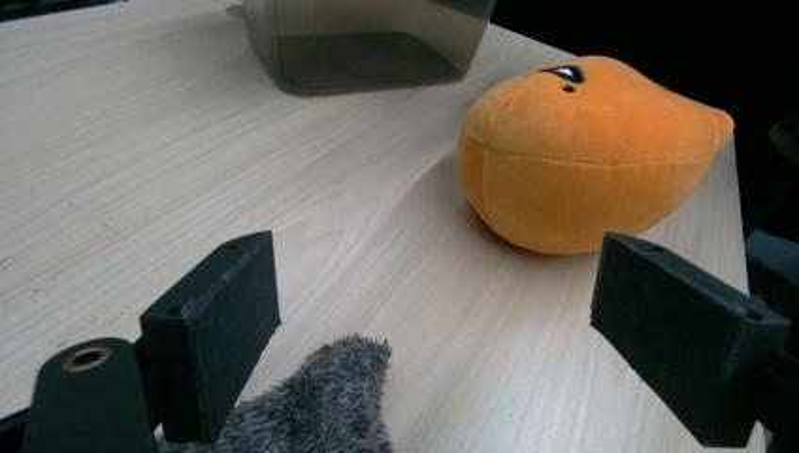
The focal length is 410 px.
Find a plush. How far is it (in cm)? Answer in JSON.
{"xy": [588, 146], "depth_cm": 18.8}
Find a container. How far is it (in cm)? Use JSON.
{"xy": [336, 46], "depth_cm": 31.9}
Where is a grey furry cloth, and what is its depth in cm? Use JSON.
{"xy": [317, 414], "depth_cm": 13.7}
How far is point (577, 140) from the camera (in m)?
0.188
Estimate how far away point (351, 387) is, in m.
0.144
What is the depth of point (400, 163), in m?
0.300
